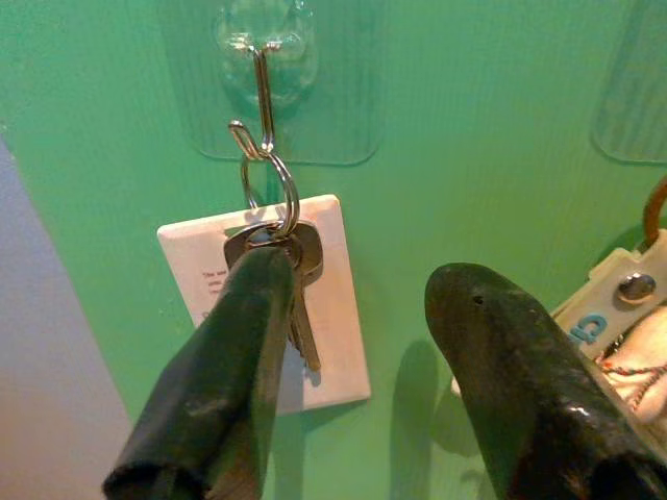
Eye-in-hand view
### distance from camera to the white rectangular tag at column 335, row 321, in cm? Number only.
13.7

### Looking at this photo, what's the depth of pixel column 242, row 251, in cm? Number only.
12.4

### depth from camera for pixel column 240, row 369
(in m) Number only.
0.060

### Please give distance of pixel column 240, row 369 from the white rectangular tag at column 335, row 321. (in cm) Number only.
7.8

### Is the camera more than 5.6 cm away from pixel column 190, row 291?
yes

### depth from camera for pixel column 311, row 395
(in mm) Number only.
158

